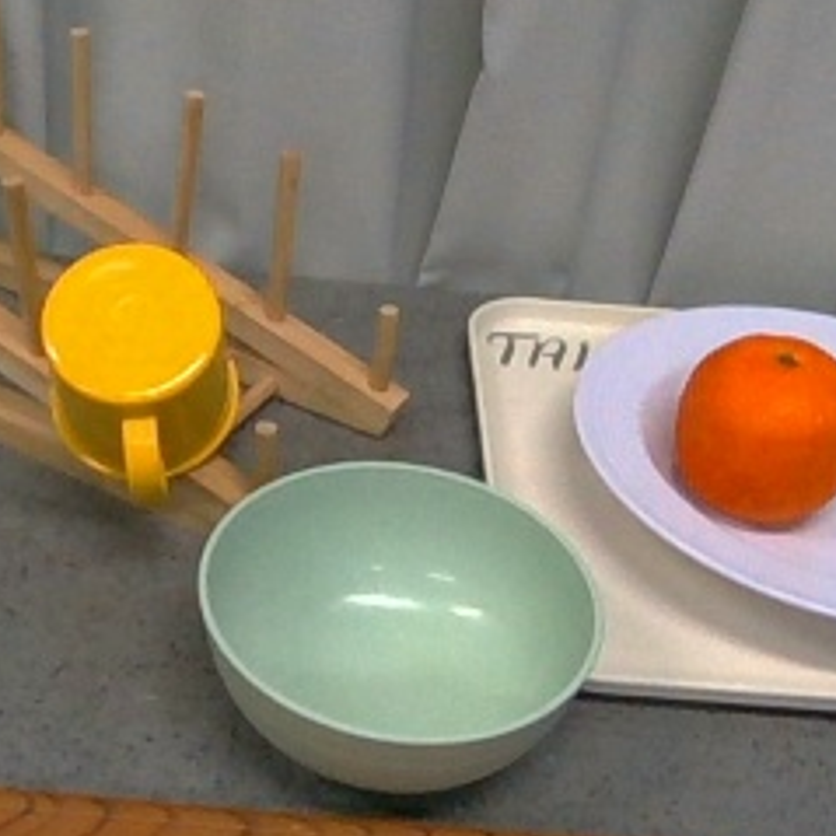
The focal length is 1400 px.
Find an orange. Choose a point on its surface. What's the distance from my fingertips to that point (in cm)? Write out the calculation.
Where the fingertips would meet: at (399, 648), depth ≈ 10.2 cm
Orange: at (767, 428), depth ≈ 55.8 cm
Ahead = object depth - fingertip depth = 55.8 - 10.2 = 45.6 cm
Right of the fingertips ≈ 19.4 cm
Down from the fingertips ≈ -0.5 cm
Total distance = √(ahead² + right² + down²) = √(45.6² + 19.4² + (-0.5)²) = 49.6 cm
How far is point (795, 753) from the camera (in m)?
0.499
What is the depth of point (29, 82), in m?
0.727
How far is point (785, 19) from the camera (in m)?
0.658
